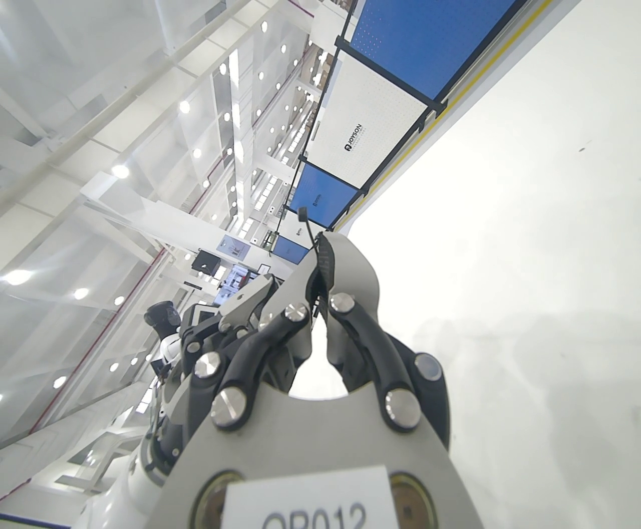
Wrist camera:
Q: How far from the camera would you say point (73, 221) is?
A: 362.3 cm
